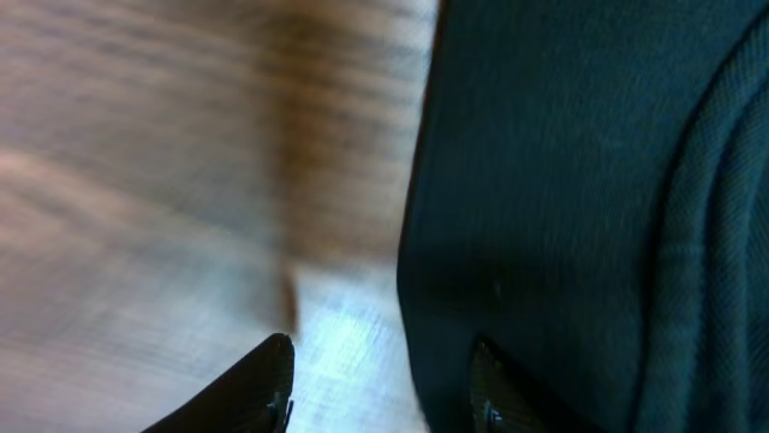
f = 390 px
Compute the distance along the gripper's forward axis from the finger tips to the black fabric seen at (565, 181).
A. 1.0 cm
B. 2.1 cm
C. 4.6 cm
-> B
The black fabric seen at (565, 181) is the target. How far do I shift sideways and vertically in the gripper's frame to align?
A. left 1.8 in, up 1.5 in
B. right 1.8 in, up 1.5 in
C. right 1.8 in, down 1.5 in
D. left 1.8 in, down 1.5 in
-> B
